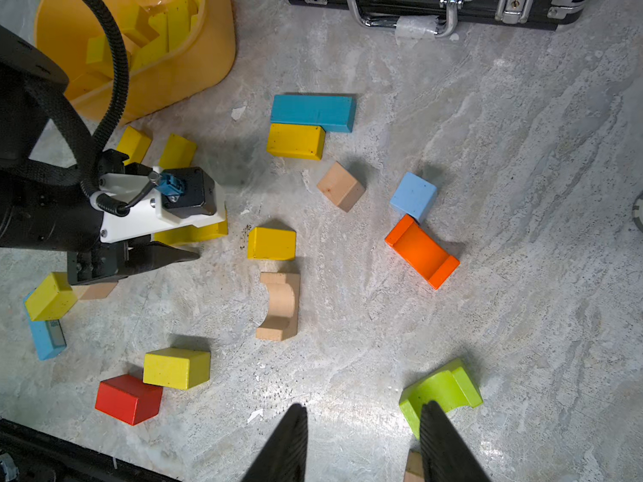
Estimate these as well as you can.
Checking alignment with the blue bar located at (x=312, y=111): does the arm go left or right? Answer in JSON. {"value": "left"}
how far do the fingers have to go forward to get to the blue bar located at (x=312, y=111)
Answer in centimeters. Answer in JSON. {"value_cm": 26.7}
